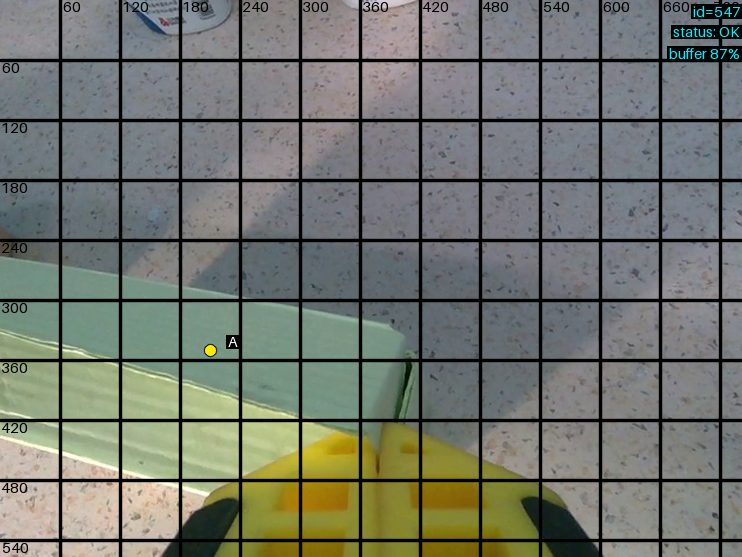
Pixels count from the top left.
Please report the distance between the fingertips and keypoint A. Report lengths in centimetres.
4.2cm

